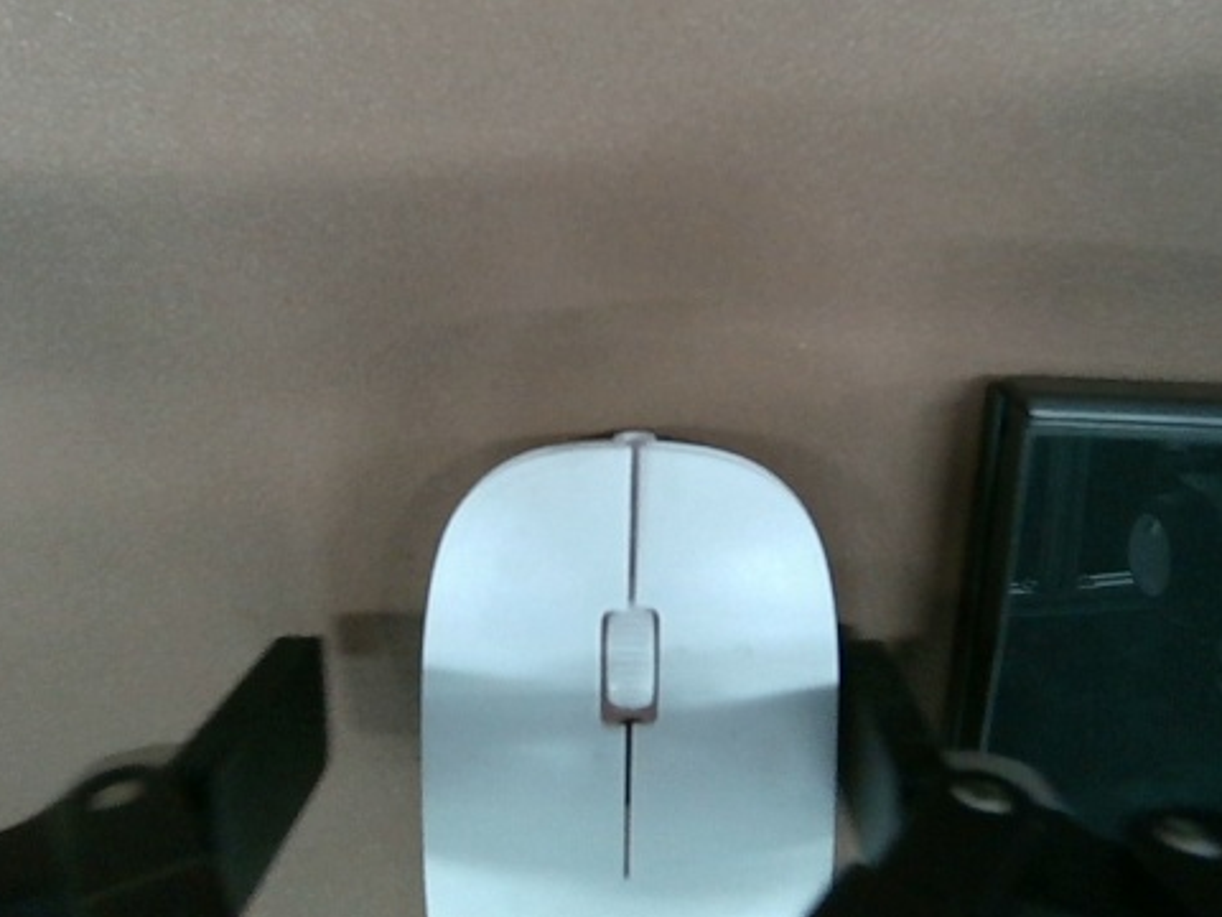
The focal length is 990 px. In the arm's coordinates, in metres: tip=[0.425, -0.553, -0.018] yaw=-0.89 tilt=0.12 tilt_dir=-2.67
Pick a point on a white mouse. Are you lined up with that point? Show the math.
White mouse: pixel (630, 691)
Spot straight below the gripper: (580, 707)
Gap right in the image: about 0.010 m
Gap up in the image: about 0.024 m
Image right, in the arm's axes = (cos(yaw), sin(yaw)) = (cos(-0.89), sin(-0.89)) = (0.629, -0.777)
Image up, in the arm's axes = (-sin(yaw), cos(yaw)) = (0.777, 0.629)
Move = gap right * image right + gap up * image up = 0.010 * (0.629, -0.777) + 0.024 * (0.777, 0.629) = (0.025, 0.007) m
Goal = tip + move = (0.425, -0.553) + (0.025, 0.007) = (0.450, -0.546) m
Length of the move = sqrt(0.025^2 + 0.007^2) = 0.026 m
Lined up (within 0.02 m)? 0.026 >= 0.02, so no
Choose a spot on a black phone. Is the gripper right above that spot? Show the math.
Black phone: pixel (1207, 658)
Spot straight below the gripper: (580, 707)
Gap right in the image: about 0.086 m
Gap up in the image: about 0.024 m
Image right, in the arm's axes = (cos(yaw), sin(yaw)) = (cos(-0.89), sin(-0.89)) = (0.629, -0.777)
Image up, in the arm's axes = (-sin(yaw), cos(yaw)) = (0.777, 0.629)
Move = gap right * image right + gap up * image up = 0.086 * (0.629, -0.777) + 0.024 * (0.777, 0.629) = (0.073, -0.052) m
Goal = tip + move = (0.425, -0.553) + (0.073, -0.052) = (0.498, -0.605) m
Length of the move = sqrt(0.073^2 + (-0.052)^2) = 0.090 m
Lined up (within 0.02 m)? 0.090 >= 0.02, so no
